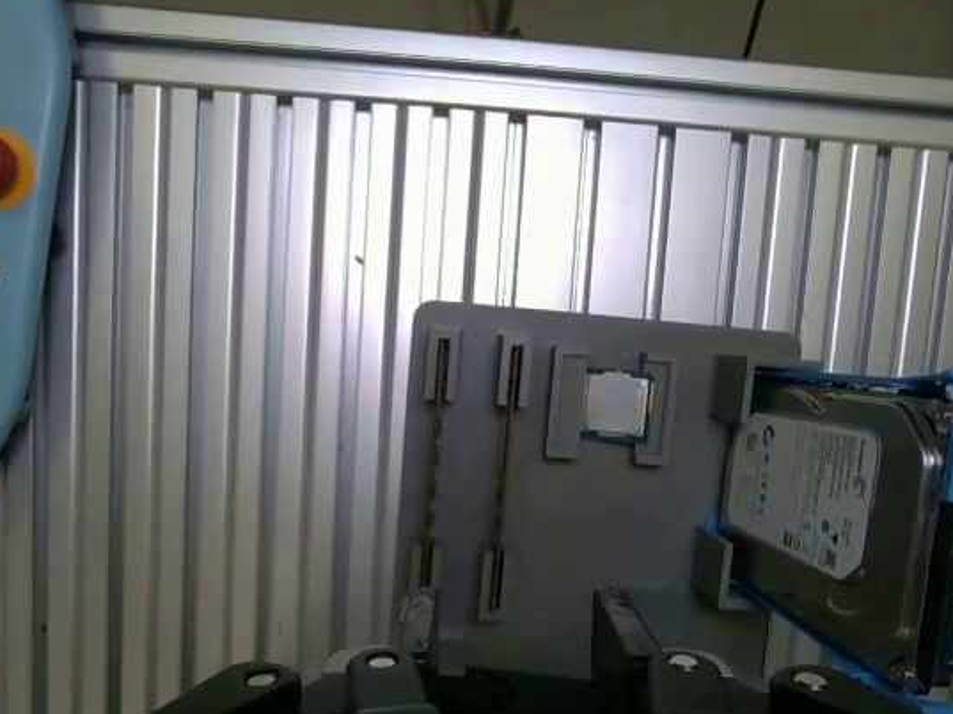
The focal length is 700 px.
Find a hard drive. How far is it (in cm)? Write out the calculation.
Position in the image: (847, 523)
Edges: (822, 639), (886, 381)
Size in pixels = √((886 - 822)² + (639 - 381)²) = 266 px
Actual size ≈ 10.5 cm
Depth = focal length × actual size / size in pixels = 700 × 10.5 / 266 = 27.6 cm
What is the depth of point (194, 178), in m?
0.357
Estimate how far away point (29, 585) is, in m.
0.374
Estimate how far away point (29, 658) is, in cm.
37.8
